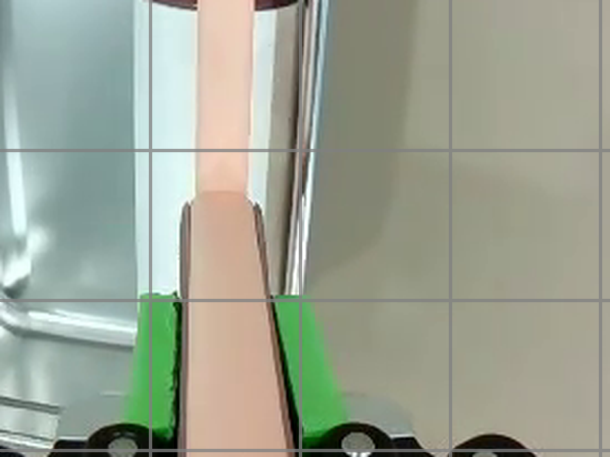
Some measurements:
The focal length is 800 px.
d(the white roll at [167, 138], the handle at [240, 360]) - 8.9 centimetres
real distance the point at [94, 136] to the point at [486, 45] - 12.8 centimetres
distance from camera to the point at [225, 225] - 16.4 centimetres
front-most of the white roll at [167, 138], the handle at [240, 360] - the handle
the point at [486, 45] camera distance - 23.5 centimetres
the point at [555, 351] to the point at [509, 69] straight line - 10.9 centimetres
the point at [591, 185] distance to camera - 25.4 centimetres
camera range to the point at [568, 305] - 27.6 centimetres
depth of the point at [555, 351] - 28.5 centimetres
